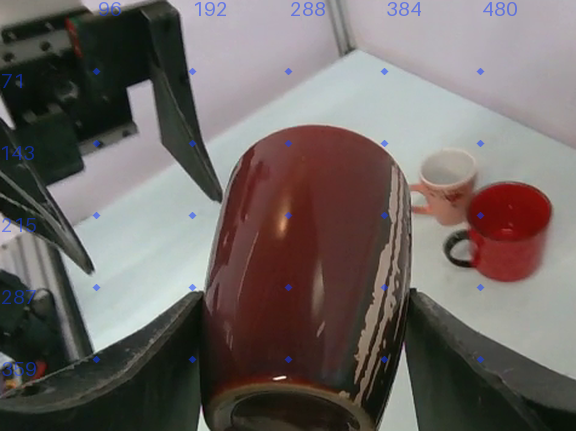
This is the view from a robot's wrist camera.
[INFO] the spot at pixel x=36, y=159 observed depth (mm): 306
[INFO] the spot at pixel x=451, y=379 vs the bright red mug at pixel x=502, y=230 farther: bright red mug at pixel x=502, y=230
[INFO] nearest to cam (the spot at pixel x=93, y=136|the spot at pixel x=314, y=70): spot at pixel x=93, y=136
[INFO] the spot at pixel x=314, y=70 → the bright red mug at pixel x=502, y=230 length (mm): 624
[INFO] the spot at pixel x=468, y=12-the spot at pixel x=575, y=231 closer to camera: spot at pixel x=575, y=231
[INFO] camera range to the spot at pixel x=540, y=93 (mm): 651
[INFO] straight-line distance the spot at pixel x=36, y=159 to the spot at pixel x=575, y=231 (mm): 564
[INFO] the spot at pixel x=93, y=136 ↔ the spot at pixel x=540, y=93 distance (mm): 590
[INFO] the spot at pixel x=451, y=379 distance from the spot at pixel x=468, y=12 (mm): 712
